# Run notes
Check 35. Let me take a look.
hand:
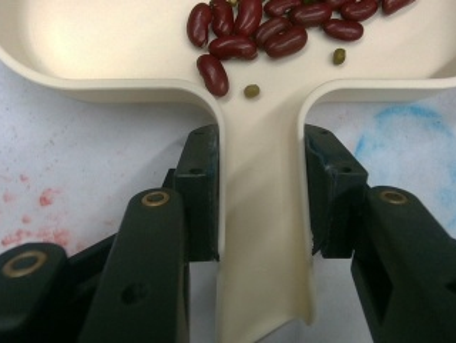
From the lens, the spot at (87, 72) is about 11.1 centimeters away.
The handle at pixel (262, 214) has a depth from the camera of 10.1 centimeters.
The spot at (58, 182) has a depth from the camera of 10.9 centimeters.
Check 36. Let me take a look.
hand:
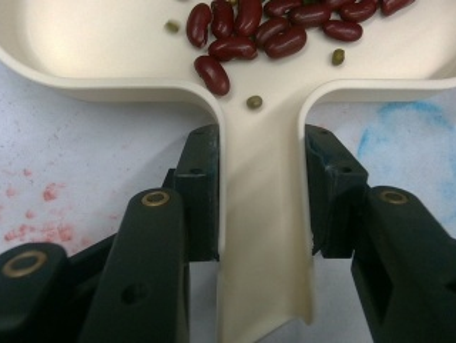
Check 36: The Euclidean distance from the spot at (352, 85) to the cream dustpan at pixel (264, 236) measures 5.4 centimeters.
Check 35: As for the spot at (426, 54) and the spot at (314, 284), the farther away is the spot at (426, 54).
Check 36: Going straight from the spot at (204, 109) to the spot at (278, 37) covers 3.9 centimeters.
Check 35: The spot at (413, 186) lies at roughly 10.8 centimeters from the camera.
